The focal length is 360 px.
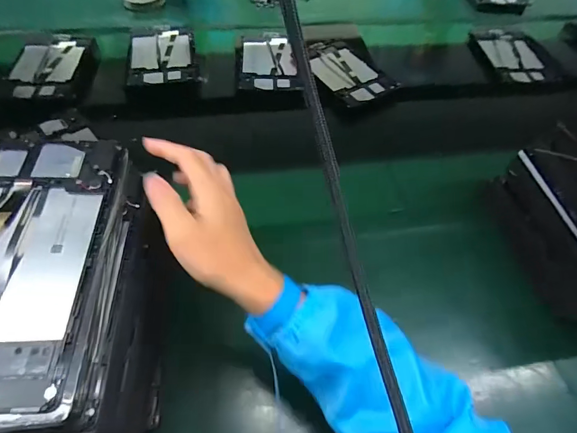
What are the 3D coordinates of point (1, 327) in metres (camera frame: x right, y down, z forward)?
(-0.204, 0.079, 0.258)

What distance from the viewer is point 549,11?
1107mm

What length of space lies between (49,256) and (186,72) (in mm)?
639

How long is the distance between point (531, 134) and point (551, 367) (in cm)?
32.8

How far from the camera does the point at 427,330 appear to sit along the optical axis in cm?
54.9

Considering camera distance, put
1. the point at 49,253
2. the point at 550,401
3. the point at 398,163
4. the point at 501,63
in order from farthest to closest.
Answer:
the point at 501,63, the point at 398,163, the point at 550,401, the point at 49,253

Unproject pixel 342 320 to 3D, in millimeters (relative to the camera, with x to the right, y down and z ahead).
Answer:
(48, 93, 325)

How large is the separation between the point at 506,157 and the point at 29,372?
647 millimetres

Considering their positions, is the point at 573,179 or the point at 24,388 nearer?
the point at 24,388

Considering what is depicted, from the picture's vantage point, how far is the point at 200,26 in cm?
95.9

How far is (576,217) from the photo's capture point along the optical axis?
47.9cm

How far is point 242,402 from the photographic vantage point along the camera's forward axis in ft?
1.555

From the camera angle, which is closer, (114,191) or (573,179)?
(114,191)

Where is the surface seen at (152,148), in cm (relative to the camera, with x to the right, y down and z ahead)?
(-13.1, -6.5, 34.9)

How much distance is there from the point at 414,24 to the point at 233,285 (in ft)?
4.174

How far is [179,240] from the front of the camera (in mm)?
298

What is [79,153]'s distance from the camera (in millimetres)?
353

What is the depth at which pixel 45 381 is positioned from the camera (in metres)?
0.239

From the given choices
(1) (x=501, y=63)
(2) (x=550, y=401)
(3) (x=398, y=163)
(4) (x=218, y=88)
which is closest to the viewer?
(2) (x=550, y=401)

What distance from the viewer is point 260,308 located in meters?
0.315

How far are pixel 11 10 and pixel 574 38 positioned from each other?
5.089 ft

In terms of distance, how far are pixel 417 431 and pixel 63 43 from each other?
102.4 cm

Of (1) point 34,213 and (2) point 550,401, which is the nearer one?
(1) point 34,213
